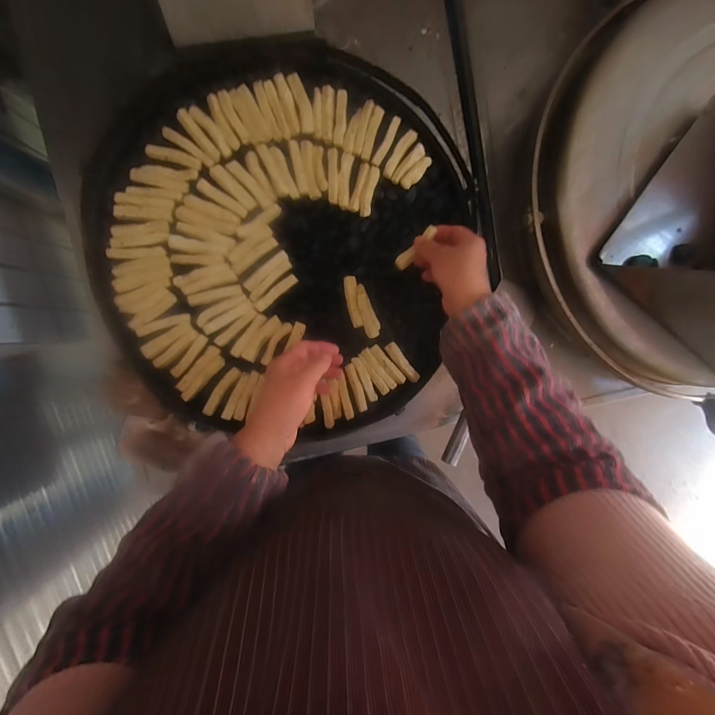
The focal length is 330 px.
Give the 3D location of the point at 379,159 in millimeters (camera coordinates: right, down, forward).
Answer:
(33, -296, 496)

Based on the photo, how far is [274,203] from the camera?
48.7 cm

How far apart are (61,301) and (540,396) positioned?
899mm

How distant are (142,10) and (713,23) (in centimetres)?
79.6

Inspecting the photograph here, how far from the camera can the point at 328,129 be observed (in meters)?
0.484

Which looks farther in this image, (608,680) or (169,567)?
(169,567)

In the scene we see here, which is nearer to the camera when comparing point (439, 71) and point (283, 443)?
point (283, 443)

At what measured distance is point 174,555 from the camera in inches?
10.86

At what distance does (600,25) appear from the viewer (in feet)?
1.585

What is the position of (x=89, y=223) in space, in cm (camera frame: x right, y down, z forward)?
(-36.5, -18.2, 45.2)

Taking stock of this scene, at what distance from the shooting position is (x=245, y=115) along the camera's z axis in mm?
476

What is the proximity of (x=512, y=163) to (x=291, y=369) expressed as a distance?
51.8 centimetres

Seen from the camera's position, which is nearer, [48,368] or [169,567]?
[169,567]

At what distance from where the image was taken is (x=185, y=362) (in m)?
0.483

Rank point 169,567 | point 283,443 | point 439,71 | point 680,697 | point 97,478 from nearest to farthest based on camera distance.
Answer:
point 680,697
point 169,567
point 283,443
point 439,71
point 97,478

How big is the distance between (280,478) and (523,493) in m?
0.229

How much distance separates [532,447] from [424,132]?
0.469m

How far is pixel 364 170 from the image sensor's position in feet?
1.622

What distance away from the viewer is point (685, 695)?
12.7 cm

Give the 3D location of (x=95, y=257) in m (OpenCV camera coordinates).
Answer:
(-0.368, -0.141, 0.467)

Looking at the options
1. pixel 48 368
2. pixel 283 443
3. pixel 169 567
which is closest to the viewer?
pixel 169 567

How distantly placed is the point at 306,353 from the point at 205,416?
0.717 feet

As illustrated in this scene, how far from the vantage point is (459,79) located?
55.4 centimetres
